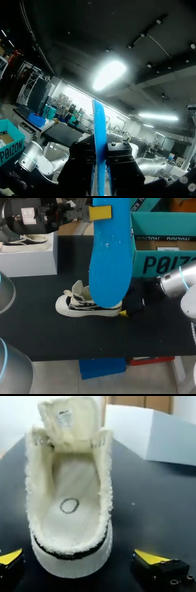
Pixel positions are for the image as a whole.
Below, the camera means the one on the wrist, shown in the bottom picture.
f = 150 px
<question>The shoe at <69, 498>: how wide? (in centimeters)</question>
<answer>Roughly 8 cm.</answer>
